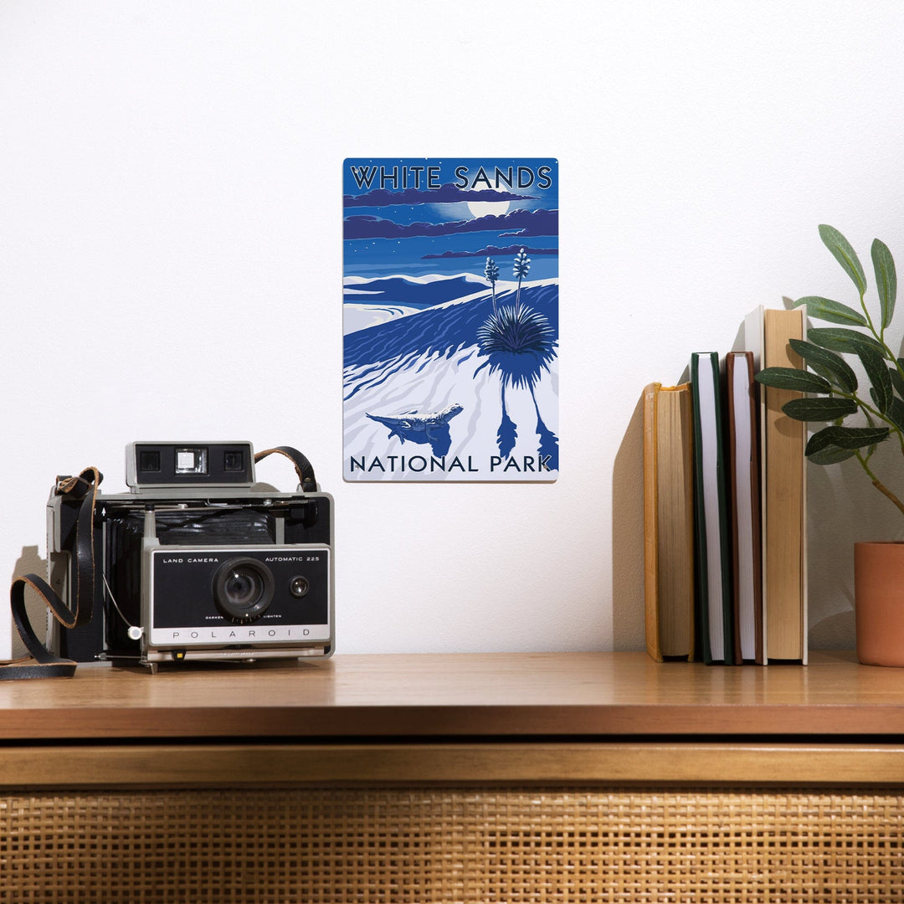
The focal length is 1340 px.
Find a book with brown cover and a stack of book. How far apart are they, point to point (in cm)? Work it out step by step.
Book with brown cover: at (783, 489), depth ~ 91.3 cm
Stack of book: at (727, 506), depth ~ 93.2 cm
Difference in the image plane ~ 3.6 cm
Depth difference = 93.2 - 91.3 = 1.9 cm
Total distance = sqrt(difference in the image plane**2 + depth difference**2) = sqrt(3.6**2 + 1.9**2) = 4.1 cm
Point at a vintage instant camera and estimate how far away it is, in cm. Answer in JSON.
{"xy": [199, 562], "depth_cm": 87.3}
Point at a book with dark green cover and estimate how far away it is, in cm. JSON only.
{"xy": [712, 511], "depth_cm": 92.9}
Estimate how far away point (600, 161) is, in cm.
102.1
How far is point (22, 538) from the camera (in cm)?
99.5
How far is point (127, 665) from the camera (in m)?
0.91
